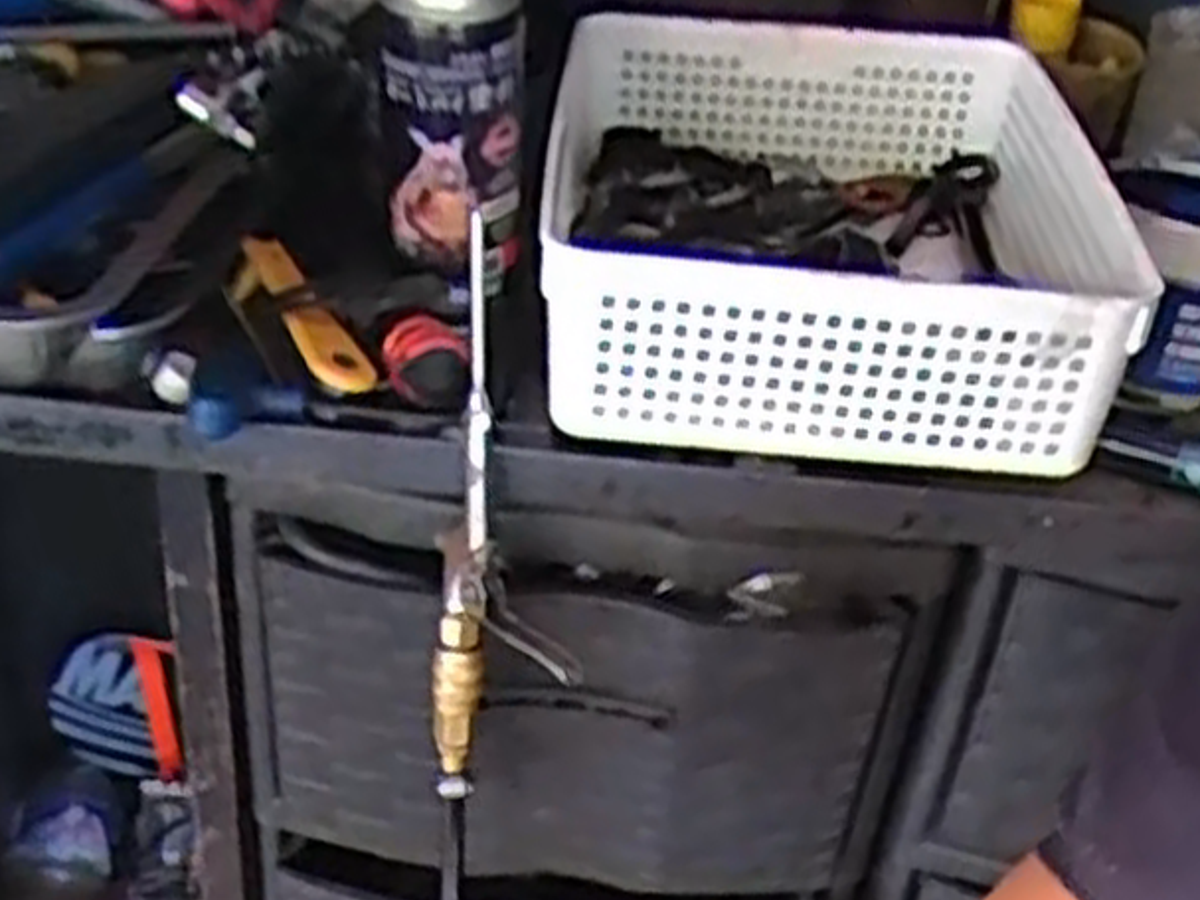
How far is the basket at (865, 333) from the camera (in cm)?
75.5
